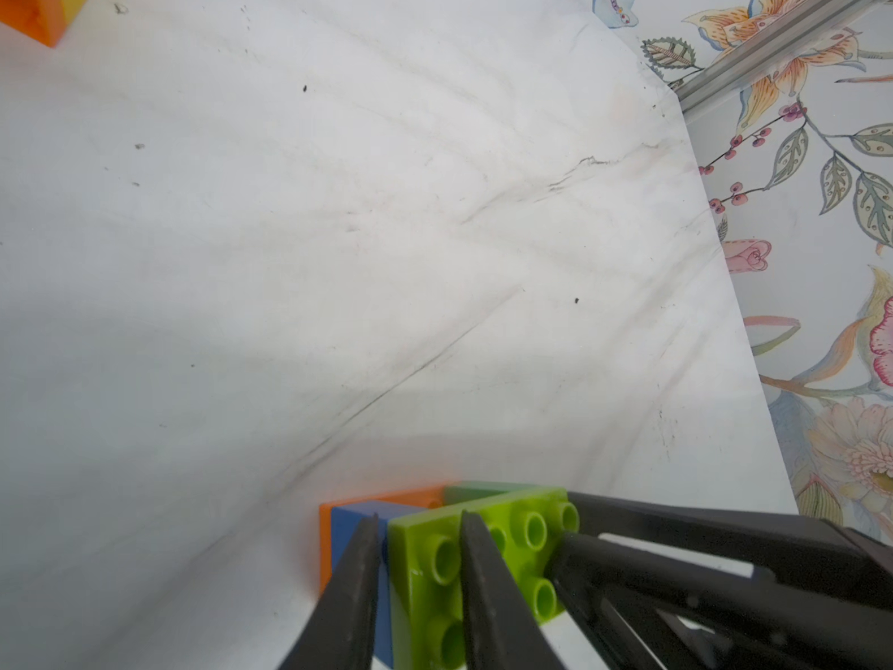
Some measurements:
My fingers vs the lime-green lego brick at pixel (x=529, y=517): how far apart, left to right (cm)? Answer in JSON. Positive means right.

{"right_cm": 3.0}

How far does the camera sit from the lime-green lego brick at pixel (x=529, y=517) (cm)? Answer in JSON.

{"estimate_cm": 10.7}

